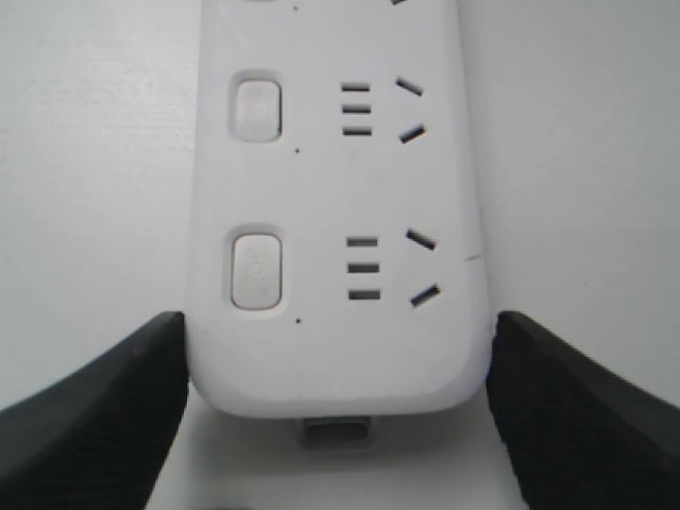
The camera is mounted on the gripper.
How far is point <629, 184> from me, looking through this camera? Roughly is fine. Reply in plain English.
The distance between the lens and point <629, 184> is 0.17 m.
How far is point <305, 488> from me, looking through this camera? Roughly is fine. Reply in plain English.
The distance between the lens and point <305, 488> is 0.14 m.
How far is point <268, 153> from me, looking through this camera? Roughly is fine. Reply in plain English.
The distance between the lens and point <268, 153> is 0.13 m.
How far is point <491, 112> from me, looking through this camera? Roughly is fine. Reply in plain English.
The distance between the lens and point <491, 112> is 0.18 m.
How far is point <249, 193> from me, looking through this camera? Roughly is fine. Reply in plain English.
The distance between the lens and point <249, 193> is 0.13 m.
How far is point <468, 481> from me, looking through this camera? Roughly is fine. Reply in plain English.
The distance between the lens and point <468, 481> is 0.14 m.
